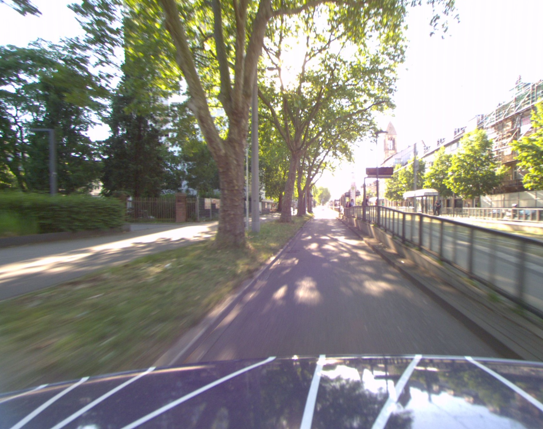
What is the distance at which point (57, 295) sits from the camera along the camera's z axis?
5.47 m

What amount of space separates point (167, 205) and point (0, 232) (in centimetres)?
1427

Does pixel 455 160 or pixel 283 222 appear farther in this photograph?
pixel 455 160

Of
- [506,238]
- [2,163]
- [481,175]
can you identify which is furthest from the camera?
[481,175]

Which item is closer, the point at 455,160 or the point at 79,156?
the point at 79,156

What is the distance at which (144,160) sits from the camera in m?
24.5

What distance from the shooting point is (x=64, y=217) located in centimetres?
1188

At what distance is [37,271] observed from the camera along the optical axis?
738cm

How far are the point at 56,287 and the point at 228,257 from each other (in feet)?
11.4

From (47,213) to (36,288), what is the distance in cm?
677

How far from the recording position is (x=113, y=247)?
426 inches

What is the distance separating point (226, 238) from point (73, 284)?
347 centimetres

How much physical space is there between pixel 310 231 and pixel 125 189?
1490cm

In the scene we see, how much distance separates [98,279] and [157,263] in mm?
1485

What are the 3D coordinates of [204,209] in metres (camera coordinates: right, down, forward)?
(-6.02, -0.50, 29.31)

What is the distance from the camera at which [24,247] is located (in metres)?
10.7

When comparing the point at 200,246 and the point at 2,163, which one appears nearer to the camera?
the point at 200,246

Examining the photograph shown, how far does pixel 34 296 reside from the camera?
5473 mm

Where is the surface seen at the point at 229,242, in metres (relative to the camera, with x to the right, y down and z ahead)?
(-1.09, 0.80, 8.46)

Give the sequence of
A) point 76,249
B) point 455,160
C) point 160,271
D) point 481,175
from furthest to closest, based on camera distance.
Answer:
point 455,160 → point 481,175 → point 76,249 → point 160,271

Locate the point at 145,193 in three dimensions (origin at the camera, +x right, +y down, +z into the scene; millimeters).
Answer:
(-10094, -1799, 26285)

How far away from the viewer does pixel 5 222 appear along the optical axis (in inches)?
415

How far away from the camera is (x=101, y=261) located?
8.46m
